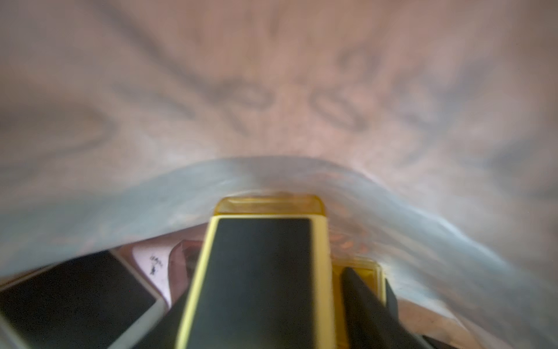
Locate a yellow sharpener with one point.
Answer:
[259, 254]

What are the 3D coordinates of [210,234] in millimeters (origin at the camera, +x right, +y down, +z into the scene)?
(-25, 23, 76)

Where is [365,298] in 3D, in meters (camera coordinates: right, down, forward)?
(0.034, 0.045, 0.074)

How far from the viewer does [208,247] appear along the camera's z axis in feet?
0.243

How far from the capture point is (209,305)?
65 mm

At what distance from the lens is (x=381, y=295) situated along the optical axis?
0.121 metres

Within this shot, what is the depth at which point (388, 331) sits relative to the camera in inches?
2.38

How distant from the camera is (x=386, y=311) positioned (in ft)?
0.224

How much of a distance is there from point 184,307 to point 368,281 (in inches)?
4.27

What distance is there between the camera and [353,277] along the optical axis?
0.086 m

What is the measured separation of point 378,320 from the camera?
6.5 centimetres

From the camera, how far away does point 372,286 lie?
12.3 cm
